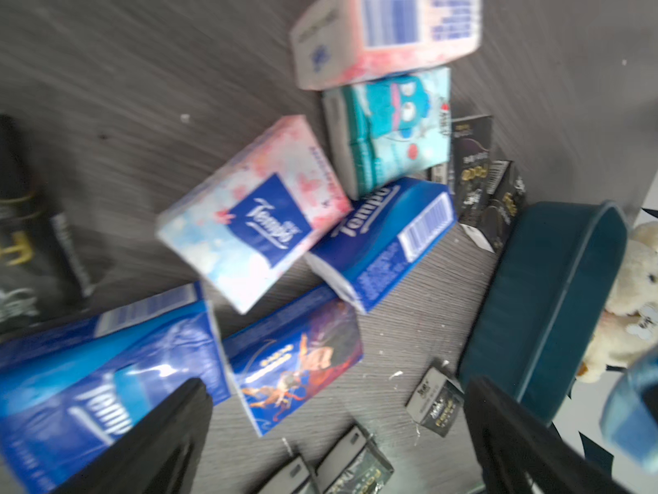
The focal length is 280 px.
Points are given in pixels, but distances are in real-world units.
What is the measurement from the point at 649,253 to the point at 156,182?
2.170ft

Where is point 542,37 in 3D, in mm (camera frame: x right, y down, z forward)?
(190, -175, 238)

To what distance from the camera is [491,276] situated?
0.983 feet

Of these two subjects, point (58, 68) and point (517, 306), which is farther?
point (517, 306)

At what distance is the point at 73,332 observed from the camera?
0.354 feet

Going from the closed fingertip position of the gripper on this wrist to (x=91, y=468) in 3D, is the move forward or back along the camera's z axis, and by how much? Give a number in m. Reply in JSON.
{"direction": "back", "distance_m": 0.034}

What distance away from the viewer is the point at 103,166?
0.11m

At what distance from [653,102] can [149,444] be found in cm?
74.6

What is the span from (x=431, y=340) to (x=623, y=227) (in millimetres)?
243

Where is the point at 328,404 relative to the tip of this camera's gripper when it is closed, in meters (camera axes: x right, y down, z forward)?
(-0.001, 0.066, 0.119)

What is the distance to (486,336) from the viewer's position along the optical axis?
0.28 m

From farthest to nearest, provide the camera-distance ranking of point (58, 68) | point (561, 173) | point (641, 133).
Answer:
point (641, 133), point (561, 173), point (58, 68)

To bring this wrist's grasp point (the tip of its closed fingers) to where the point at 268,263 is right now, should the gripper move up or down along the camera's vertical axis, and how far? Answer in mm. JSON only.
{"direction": "up", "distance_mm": 41}

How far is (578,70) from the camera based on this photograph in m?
0.28

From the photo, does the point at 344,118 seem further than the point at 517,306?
No

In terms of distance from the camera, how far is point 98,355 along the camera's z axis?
10.2cm

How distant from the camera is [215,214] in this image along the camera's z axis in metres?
0.11

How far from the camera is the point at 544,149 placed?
0.29m

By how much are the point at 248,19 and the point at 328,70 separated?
1.75 inches

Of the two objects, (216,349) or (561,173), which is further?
(561,173)

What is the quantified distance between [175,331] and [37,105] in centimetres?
8.9

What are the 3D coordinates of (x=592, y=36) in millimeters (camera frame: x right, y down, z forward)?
(281, -210, 284)

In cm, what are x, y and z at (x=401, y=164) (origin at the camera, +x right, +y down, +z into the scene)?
(4.0, -4.3, 15.1)

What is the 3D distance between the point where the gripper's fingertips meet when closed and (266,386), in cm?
6.0

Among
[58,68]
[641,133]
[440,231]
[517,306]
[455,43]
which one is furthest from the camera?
[641,133]

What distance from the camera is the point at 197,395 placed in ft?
0.31
